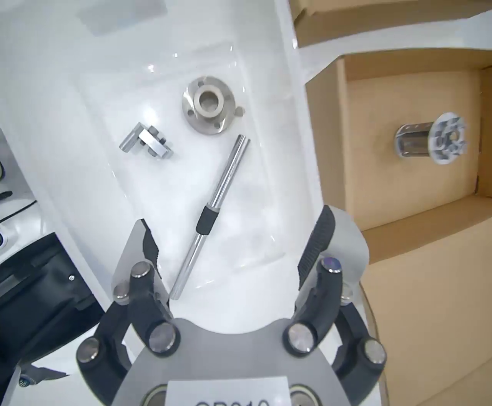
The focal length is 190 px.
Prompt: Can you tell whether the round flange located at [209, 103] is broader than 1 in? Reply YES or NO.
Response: YES

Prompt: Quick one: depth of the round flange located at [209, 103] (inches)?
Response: 7.8 in

